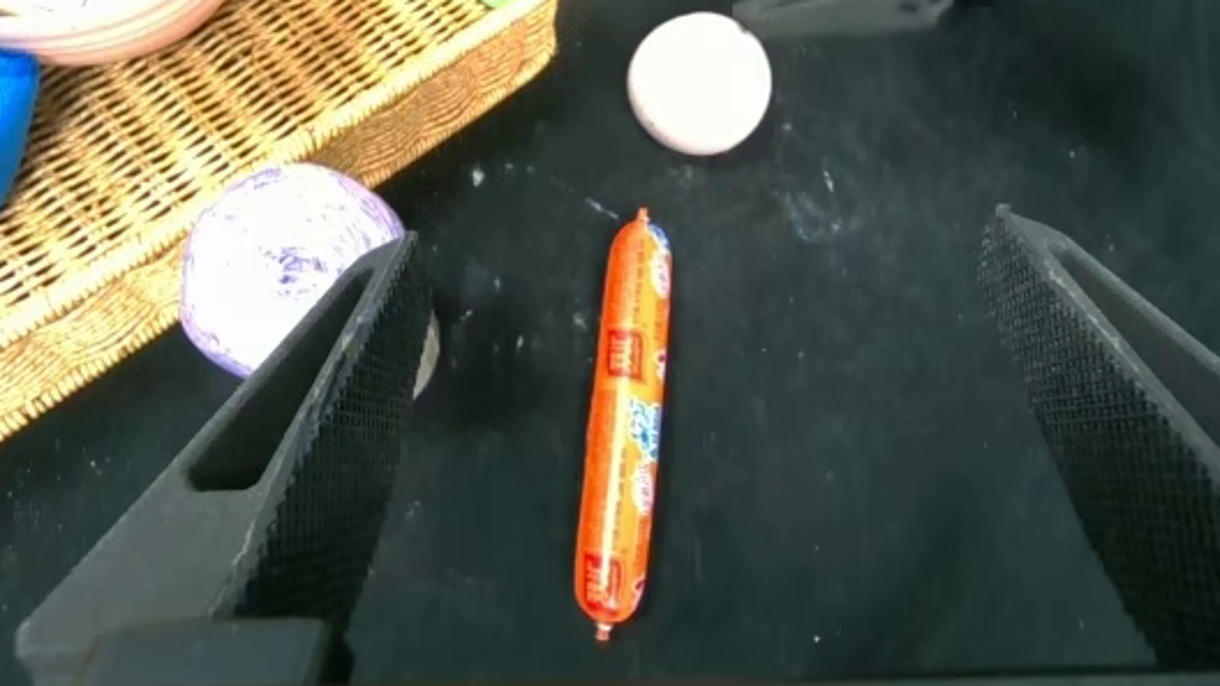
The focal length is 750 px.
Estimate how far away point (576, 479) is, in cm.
31.7
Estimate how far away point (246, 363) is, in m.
0.199
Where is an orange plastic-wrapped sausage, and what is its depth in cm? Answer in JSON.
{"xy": [615, 527], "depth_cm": 28.9}
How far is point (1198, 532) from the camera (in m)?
0.079
